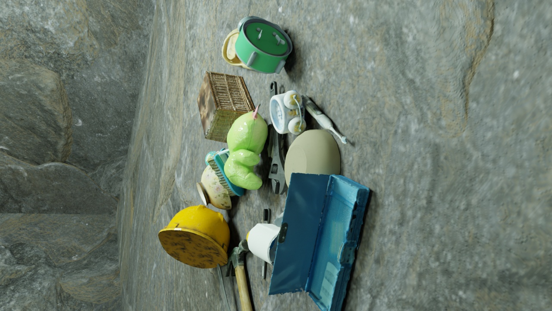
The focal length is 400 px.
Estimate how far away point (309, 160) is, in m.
0.742
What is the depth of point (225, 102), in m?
1.050
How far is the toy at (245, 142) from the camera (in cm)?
95.0
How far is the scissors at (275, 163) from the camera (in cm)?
94.6
